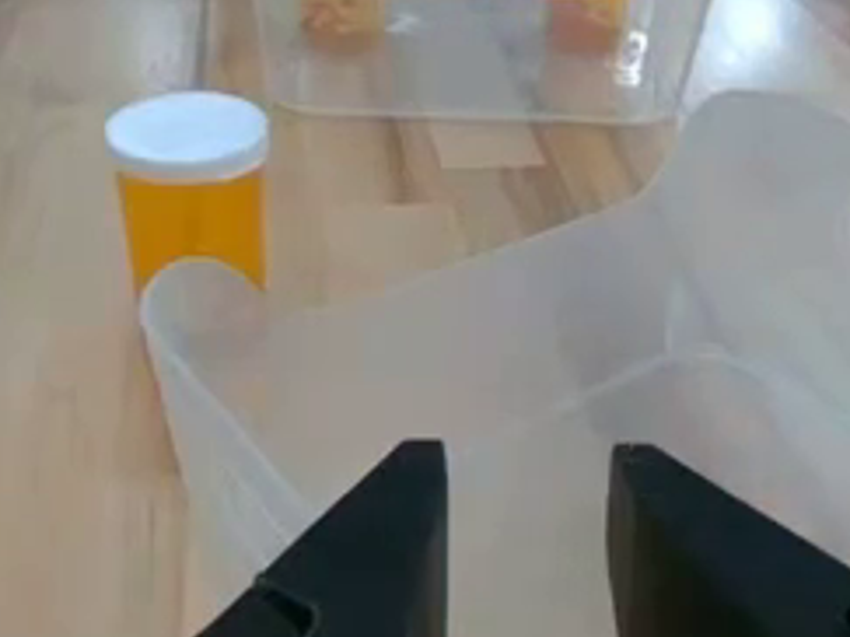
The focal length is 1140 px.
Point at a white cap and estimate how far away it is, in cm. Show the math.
Position in the image: (187, 138)
Edge pixels: (106, 136), (267, 136)
Apparent size = 267 − 106 = 161 px
Actual size ≈ 4.4 cm
Depth = focal length × actual size / apparent size = 1140 × 4.4 / 161 = 31.2 cm
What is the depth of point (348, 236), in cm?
40.8
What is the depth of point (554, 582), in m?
0.274
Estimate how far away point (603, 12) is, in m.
0.456
